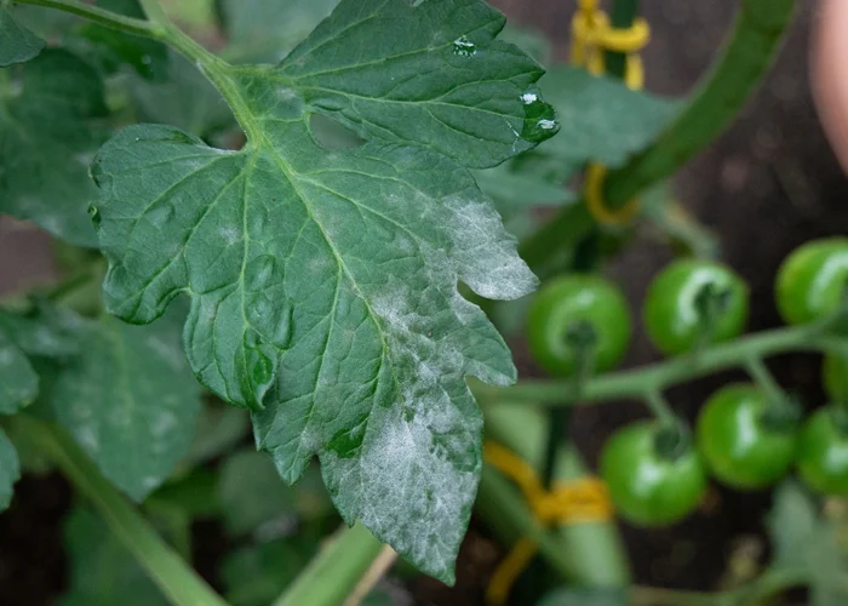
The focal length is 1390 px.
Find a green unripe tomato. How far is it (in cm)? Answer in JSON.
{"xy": [651, 476], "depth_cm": 32.2}
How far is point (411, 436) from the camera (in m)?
0.212
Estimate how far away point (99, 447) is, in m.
0.275
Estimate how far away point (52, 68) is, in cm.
25.9
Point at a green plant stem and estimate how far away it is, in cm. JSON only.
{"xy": [666, 371], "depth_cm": 31.4}
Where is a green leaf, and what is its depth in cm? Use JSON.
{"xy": [129, 401], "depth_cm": 27.9}
